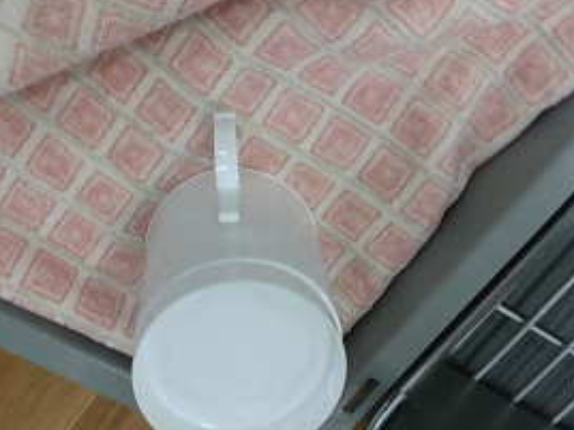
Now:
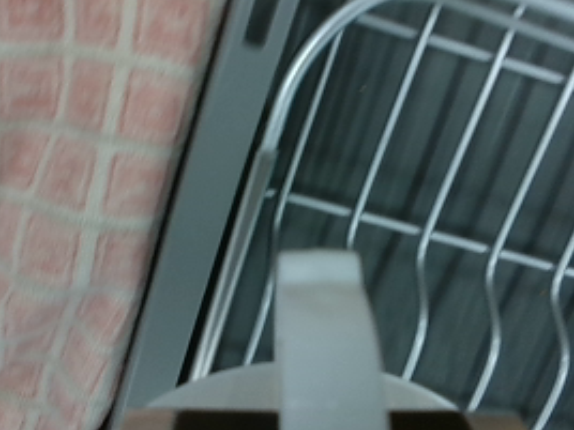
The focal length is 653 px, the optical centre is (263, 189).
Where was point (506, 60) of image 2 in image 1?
out of view
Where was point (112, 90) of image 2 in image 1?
out of view
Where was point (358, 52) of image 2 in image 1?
out of view
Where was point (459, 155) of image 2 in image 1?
out of view
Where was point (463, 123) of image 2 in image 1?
out of view
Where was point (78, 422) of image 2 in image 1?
[540, 98]
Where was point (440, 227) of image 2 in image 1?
out of view
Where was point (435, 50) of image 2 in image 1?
out of view
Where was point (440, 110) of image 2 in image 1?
out of view
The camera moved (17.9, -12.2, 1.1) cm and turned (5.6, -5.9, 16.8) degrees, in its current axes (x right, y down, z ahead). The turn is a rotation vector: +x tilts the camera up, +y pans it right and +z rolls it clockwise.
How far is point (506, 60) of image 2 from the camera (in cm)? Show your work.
In image 1: out of view, so can't triangulate
Estimated depth ~ 27.6 cm
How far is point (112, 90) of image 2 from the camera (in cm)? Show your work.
In image 1: out of view, so can't triangulate
Estimated depth ~ 18.2 cm
